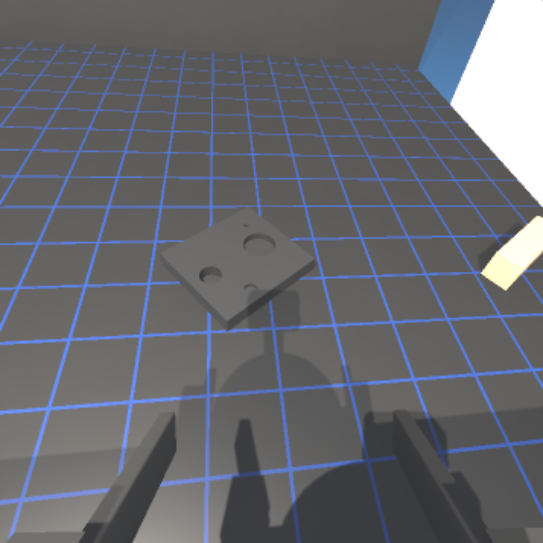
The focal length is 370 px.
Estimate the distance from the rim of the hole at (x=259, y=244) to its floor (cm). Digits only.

0.8

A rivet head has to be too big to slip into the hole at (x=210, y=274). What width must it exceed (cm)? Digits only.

1.9

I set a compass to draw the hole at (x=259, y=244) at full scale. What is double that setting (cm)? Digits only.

3.1

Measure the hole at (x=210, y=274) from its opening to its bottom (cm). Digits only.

1.1

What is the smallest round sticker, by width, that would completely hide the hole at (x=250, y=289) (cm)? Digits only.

1.2

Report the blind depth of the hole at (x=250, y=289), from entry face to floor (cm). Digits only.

0.3

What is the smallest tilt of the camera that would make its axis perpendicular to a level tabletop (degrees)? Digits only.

41

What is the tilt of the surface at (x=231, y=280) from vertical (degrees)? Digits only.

90

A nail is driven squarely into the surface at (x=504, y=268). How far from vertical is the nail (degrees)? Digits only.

89

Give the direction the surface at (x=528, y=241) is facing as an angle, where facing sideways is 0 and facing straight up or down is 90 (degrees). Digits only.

90

